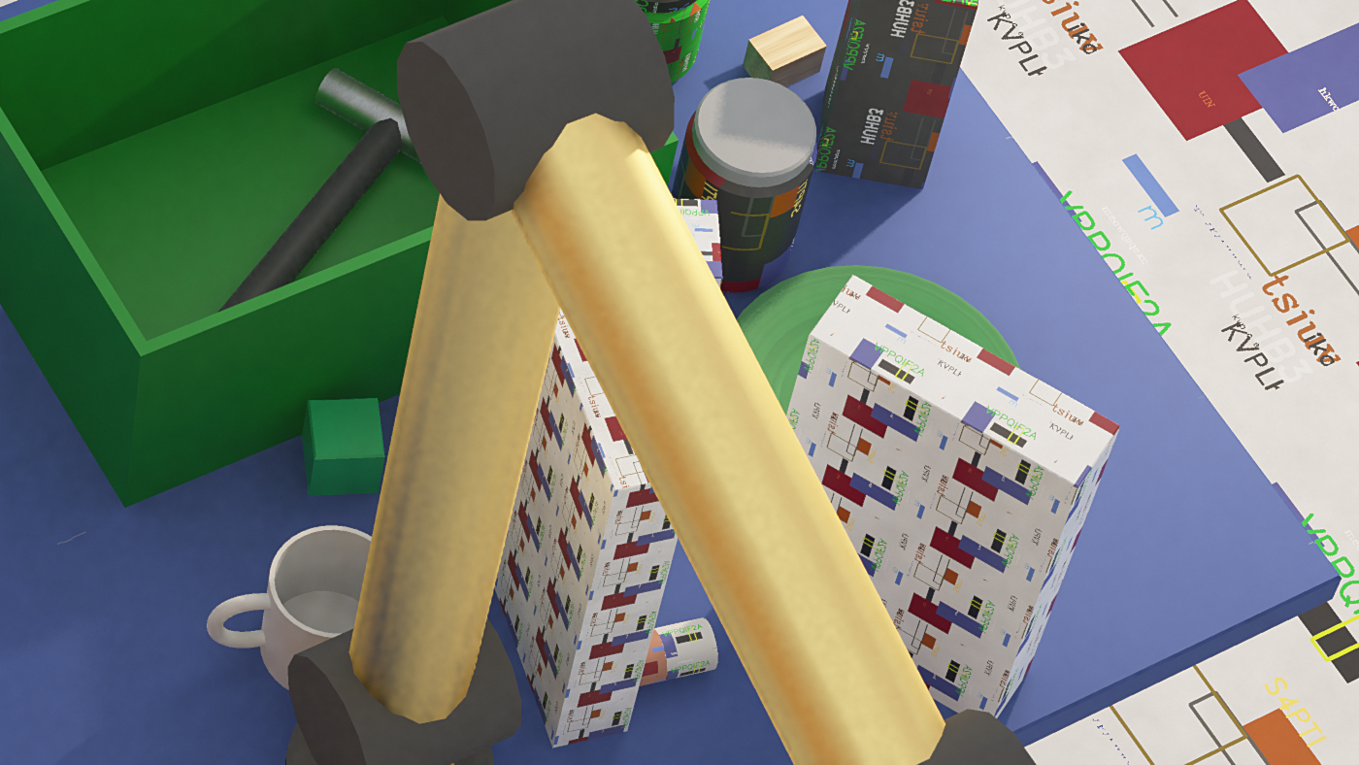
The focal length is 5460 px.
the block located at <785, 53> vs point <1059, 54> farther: point <1059, 54>
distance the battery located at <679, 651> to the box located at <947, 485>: 0.8 feet
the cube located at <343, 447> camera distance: 11.2 feet
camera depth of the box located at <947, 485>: 10.7 feet
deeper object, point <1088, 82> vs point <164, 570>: point <1088, 82>
